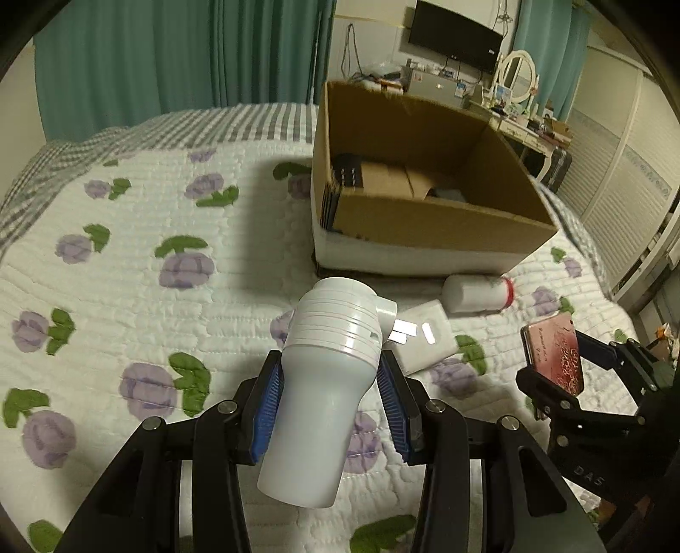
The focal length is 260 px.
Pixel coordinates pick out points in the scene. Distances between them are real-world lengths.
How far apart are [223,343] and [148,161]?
297 mm

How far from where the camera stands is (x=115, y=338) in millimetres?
148

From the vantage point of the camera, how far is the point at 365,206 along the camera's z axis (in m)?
0.15

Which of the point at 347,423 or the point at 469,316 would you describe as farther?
the point at 469,316

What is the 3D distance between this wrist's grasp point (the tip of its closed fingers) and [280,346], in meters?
0.06

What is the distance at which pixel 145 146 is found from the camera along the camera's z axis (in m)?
0.29

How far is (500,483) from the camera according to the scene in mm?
44

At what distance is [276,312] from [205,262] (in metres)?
0.08

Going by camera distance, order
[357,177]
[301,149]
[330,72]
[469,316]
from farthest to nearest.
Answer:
[330,72] > [301,149] > [357,177] > [469,316]

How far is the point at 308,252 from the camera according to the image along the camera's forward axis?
0.24 metres

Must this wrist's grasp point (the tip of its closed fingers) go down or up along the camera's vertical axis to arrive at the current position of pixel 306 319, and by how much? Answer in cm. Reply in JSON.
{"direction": "up", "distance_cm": 2.3}

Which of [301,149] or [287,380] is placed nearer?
[287,380]

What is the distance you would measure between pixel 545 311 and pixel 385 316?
249 mm

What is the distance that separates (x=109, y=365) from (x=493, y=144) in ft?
1.46

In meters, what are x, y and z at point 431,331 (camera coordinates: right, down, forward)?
(0.080, 0.032, 0.192)

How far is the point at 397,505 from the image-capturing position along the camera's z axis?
0.406ft

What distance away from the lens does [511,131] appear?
1.27m

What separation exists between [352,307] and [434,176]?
0.30m

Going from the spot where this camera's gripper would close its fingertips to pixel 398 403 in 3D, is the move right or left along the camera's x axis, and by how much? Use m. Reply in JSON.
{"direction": "right", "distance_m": 0.023}

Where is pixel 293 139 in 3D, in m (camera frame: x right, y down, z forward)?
(-0.048, -0.207, 0.314)

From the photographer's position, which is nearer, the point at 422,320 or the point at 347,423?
the point at 347,423

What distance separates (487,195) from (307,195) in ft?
0.73

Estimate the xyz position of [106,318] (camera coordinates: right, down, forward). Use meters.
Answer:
(-0.180, 0.022, 0.153)

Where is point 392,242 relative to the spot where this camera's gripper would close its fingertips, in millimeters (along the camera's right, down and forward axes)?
(45, -68, 47)

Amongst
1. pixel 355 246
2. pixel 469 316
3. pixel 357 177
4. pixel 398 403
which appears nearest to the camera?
pixel 398 403

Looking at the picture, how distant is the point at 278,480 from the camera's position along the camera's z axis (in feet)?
0.25

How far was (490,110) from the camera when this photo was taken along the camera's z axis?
124.0cm
